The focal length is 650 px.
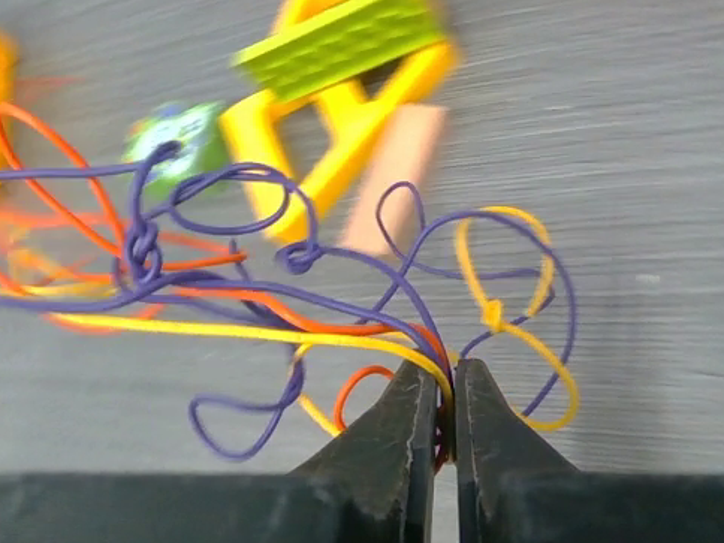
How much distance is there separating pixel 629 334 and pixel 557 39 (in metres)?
0.146

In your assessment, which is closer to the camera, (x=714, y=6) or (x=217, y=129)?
(x=714, y=6)

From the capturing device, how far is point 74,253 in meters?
0.440

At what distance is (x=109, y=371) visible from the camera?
15.04 inches

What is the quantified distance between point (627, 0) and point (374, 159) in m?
0.139

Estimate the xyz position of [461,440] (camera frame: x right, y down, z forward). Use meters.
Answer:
(0.015, 0.025, 0.094)

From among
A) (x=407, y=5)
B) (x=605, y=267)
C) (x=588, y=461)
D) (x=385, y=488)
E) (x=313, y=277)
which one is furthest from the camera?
(x=313, y=277)

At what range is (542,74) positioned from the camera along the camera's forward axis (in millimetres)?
292

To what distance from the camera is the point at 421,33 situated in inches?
12.09

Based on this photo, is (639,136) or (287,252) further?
(287,252)

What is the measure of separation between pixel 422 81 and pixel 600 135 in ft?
0.308

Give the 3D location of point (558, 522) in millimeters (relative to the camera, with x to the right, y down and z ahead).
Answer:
(10, 13, 31)

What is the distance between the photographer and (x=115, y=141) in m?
0.459

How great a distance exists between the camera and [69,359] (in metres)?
0.405

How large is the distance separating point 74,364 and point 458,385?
1.108 feet

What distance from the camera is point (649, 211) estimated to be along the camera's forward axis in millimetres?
242

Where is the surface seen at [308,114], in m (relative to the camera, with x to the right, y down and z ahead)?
(-0.027, -0.086, 0.366)

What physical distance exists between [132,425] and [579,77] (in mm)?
285

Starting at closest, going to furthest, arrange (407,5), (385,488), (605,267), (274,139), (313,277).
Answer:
1. (385,488)
2. (605,267)
3. (407,5)
4. (313,277)
5. (274,139)

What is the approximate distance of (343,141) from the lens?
1.057 feet

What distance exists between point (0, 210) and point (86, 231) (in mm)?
116

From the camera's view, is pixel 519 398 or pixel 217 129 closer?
pixel 519 398

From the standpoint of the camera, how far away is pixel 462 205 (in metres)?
0.291
